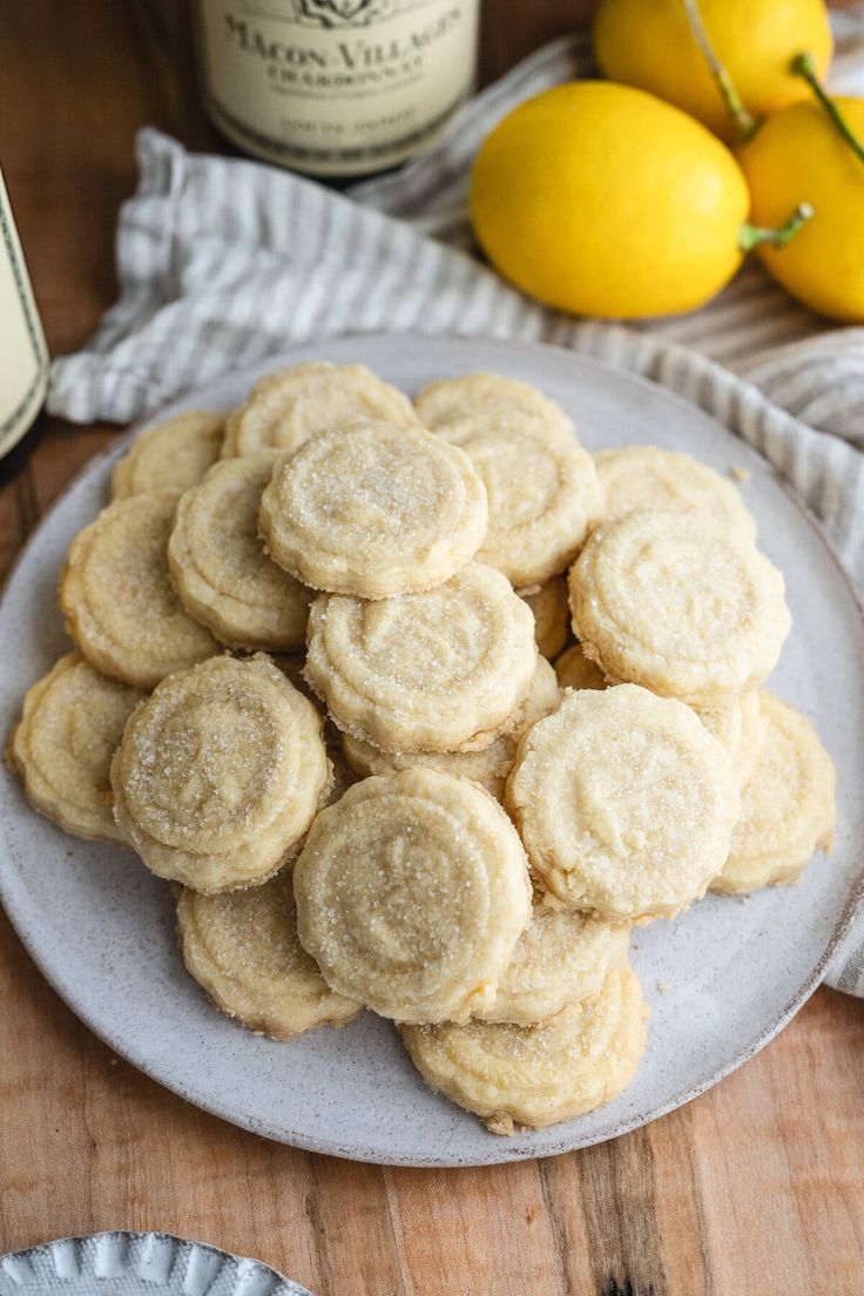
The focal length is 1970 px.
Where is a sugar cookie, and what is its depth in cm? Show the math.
Location: (413, 895)
Edge pixels: (405, 770), (422, 1019)
Size in pixels = sqrt((422 - 405)**2 + (1019 - 770)**2) = 250 px
Actual size ~ 5.6 cm
Distance = focal length * actual size / size in pixels = 1970 * 5.6 / 250 = 44.1 cm
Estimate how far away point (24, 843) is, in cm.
49.2
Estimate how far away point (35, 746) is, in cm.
49.2
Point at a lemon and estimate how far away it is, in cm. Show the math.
Location: (608, 203)
Edge pixels: (476, 164), (737, 237)
Size in pixels = sqrt((737 - 476)**2 + (237 - 164)**2) = 271 px
Actual size ~ 7.6 cm
Distance = focal length * actual size / size in pixels = 1970 * 7.6 / 271 = 55.2 cm
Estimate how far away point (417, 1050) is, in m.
0.46
